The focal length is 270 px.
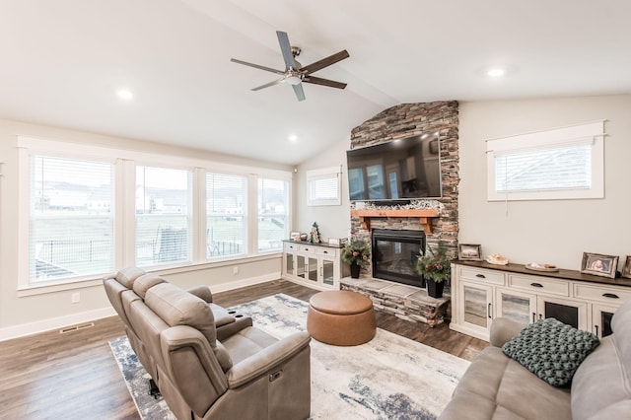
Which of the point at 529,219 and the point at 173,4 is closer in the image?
the point at 173,4

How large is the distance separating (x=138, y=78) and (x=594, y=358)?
422 centimetres

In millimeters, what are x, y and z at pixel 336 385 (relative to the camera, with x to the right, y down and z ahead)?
(178, 1477, 2297)

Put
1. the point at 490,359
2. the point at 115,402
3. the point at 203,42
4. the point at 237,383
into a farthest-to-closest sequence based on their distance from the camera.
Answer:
the point at 203,42, the point at 115,402, the point at 490,359, the point at 237,383

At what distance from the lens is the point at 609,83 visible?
246cm

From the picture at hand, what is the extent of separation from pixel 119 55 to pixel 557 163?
4.62m

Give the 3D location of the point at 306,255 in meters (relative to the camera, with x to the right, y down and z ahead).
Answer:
(-0.19, 0.91, 5.42)

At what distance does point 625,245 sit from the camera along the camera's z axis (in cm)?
269

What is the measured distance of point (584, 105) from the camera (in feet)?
9.39

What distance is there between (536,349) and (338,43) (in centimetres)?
280

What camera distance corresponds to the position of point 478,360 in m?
1.83

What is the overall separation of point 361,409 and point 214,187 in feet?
13.7

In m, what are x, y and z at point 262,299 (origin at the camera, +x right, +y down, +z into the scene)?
(-0.88, 1.49, 4.56)

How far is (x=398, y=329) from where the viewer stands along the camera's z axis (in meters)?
3.42

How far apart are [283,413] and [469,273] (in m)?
2.67

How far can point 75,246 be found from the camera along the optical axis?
144 inches

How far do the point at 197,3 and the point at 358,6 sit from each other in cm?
129

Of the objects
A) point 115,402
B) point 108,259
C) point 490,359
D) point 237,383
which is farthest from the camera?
point 108,259

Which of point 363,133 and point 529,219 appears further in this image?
point 363,133

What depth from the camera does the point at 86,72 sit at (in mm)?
2686

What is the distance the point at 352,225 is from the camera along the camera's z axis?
197 inches

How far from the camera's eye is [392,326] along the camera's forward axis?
3.51m

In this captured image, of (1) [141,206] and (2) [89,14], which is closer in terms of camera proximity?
(2) [89,14]
